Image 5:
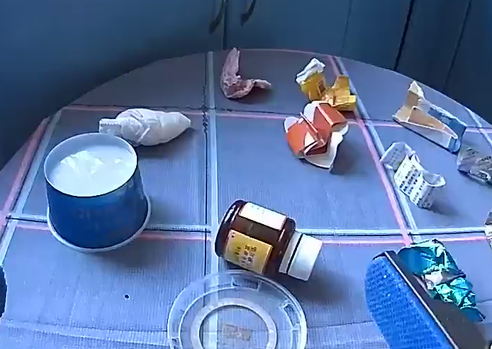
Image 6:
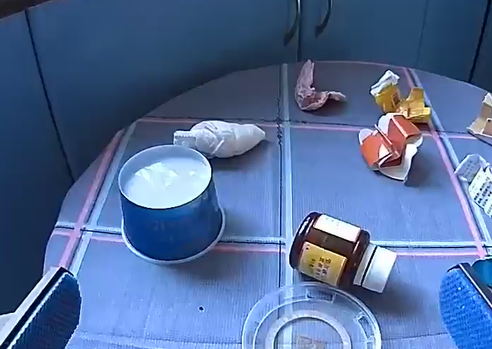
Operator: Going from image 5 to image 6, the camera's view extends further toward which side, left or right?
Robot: left
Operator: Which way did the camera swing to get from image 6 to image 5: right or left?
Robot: right
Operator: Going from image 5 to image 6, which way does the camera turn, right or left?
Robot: left
